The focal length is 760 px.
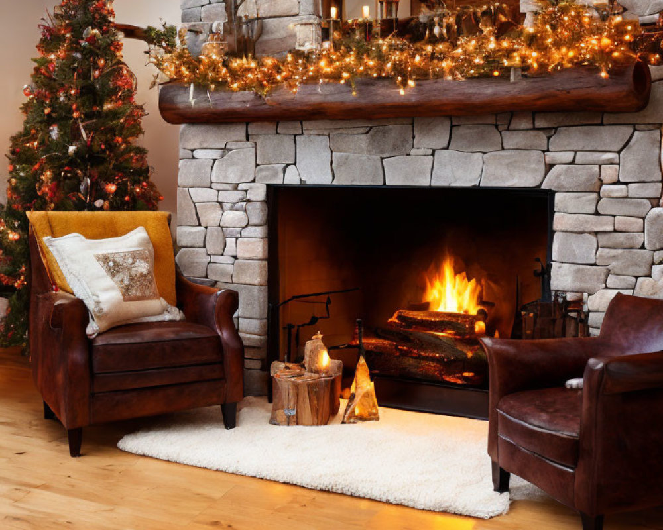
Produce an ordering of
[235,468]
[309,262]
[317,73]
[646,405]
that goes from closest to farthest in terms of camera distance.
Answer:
[646,405] < [235,468] < [317,73] < [309,262]

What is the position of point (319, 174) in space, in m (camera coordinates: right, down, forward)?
(-0.06, -0.45, 3.78)

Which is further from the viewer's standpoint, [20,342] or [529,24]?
[20,342]

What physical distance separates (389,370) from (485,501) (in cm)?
144

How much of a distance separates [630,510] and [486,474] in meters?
0.63

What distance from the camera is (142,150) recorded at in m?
4.74

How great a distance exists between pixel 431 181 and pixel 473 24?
71 cm

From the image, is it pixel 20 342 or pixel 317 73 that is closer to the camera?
pixel 317 73

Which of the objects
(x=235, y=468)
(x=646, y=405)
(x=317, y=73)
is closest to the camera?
(x=646, y=405)

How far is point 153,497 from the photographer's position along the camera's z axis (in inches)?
107

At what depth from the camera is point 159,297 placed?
3.55 m

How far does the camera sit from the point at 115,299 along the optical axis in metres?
3.30

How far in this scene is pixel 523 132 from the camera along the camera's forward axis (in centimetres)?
333

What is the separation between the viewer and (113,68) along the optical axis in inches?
179

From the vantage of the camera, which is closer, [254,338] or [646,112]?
[646,112]

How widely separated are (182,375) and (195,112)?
136 cm

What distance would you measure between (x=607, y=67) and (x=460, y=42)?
2.03 feet

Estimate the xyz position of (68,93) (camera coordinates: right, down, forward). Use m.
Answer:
(-1.54, -1.00, 4.46)

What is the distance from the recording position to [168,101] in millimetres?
3877

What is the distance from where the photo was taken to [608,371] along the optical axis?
7.32 feet

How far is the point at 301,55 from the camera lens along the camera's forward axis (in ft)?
11.8

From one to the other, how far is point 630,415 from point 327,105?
1.93 m

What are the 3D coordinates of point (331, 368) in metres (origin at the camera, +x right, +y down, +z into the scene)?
(0.00, 0.49, 3.59)
